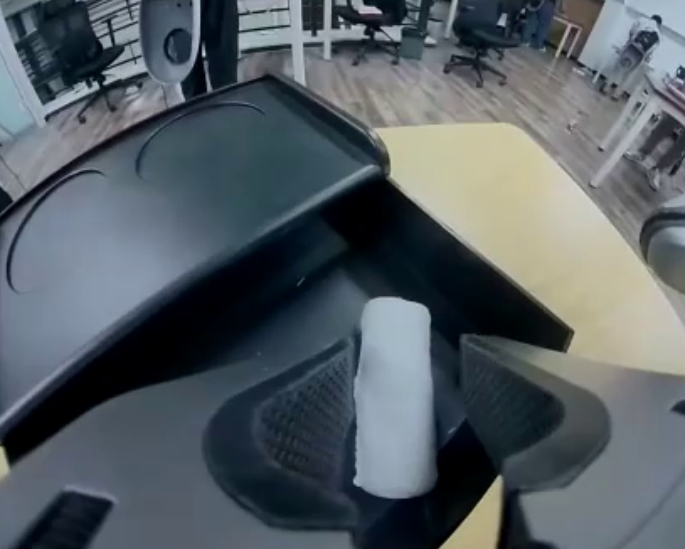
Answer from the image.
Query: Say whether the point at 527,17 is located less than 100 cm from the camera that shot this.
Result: No.
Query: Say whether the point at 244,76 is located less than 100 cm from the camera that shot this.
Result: No.
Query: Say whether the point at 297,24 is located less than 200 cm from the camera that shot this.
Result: Yes.
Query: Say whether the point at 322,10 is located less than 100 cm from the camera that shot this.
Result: No.
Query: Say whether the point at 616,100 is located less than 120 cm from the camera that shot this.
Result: No.
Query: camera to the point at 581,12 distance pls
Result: Approximately 179.0 cm.
